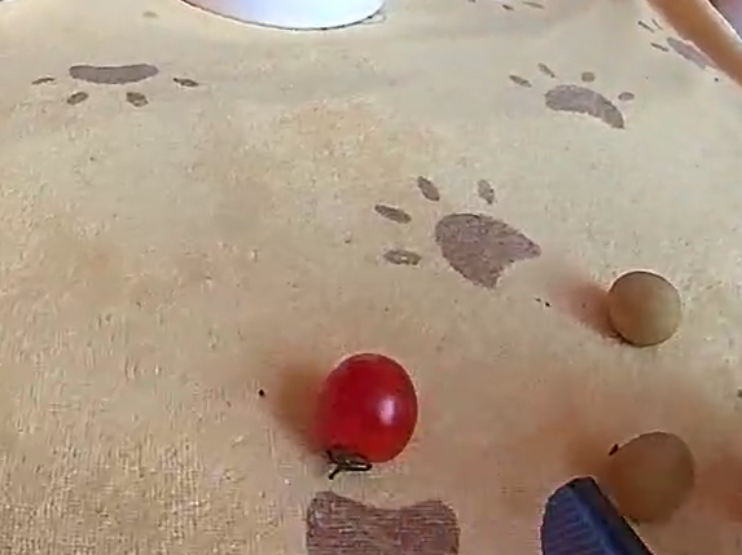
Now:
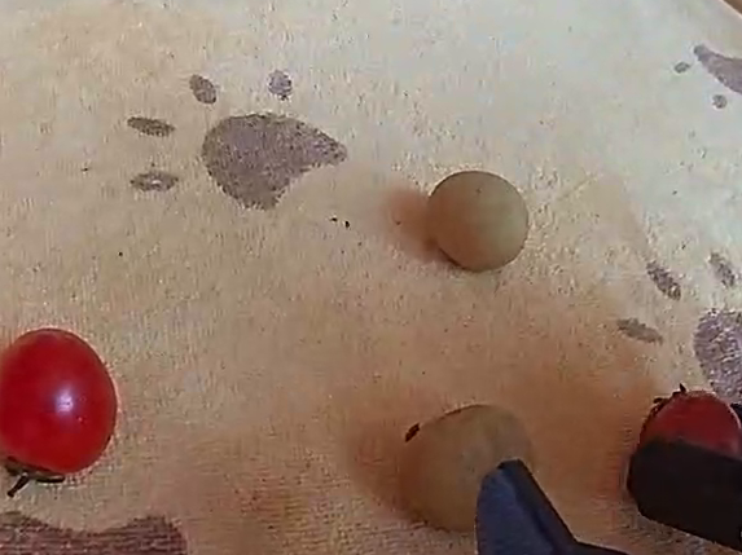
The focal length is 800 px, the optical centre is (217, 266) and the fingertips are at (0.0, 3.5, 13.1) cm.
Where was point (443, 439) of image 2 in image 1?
[639, 455]
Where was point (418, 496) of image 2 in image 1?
[622, 497]
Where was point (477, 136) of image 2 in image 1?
[633, 246]
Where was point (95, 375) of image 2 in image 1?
[406, 391]
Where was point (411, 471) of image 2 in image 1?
[614, 479]
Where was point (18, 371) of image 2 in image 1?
[346, 384]
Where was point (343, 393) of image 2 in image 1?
[557, 424]
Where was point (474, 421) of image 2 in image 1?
[662, 442]
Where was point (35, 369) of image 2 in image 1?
[361, 383]
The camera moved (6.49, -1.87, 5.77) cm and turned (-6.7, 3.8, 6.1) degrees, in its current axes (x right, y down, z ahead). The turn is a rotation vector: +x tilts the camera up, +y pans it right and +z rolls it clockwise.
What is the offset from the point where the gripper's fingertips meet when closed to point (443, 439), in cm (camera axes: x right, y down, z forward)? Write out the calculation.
In image 1: (639, 455)
Lens distortion: too large to triangulate
Depth by eye ~ 15.2 cm
Right of the camera ~ 4.5 cm
Down from the camera ~ 3.4 cm
From the fingertips = (right, down, depth) - fingertips = (4.5, 3.4, 15.2) - (0.0, 3.5, 13.1) = (4.5, -0.1, 2.1) cm
Would closing now pinch that exact spot? no
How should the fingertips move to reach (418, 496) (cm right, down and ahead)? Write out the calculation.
In image 1: (622, 497)
Lens distortion: too large to triangulate
Depth by eye ~ 15.2 cm
Right of the camera ~ 4.0 cm
Down from the camera ~ 4.6 cm
From the fingertips = (right, down, depth) - fingertips = (4.0, 4.6, 15.2) - (0.0, 3.5, 13.1) = (4.0, 1.1, 2.1) cm
Would closing now pinch that exact spot? no
